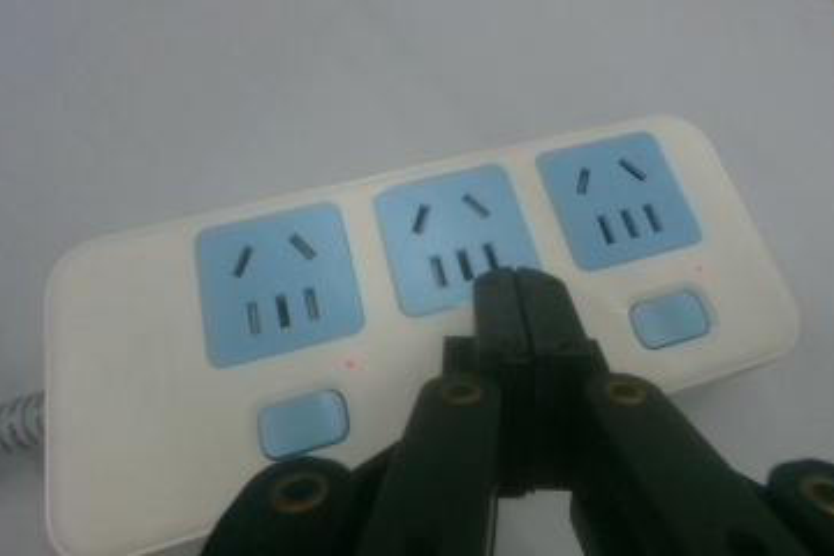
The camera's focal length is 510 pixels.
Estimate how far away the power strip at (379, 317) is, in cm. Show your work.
True size ≈ 16.4 cm
Edges: (47, 419), (743, 206)
Size in pixels = √((743 - 47)² + (419 - 206)²) = 728 px
Distance from the camera = focal length · true size / size in pixels = 510 · 16.4 / 728 = 11.5 cm
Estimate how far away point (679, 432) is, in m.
0.06
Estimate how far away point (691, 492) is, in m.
0.05
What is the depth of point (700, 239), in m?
0.12
